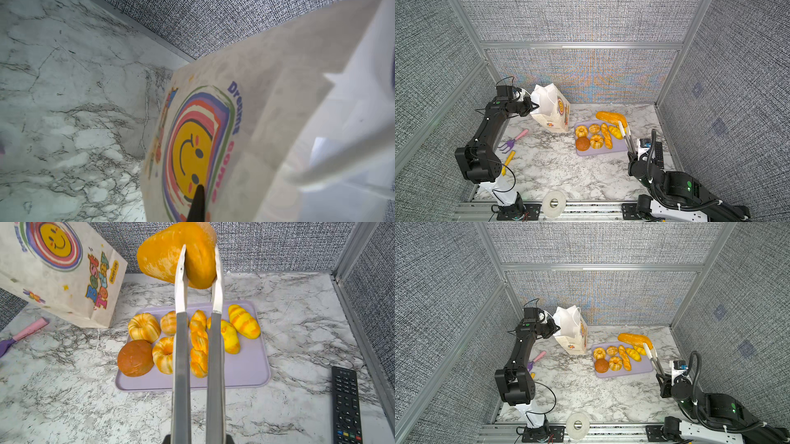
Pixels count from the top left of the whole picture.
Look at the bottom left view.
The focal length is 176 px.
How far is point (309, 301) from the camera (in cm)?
52.5
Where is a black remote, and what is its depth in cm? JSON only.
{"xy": [347, 416], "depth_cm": 33.3}
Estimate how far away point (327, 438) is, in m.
0.331
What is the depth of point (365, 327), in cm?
50.2
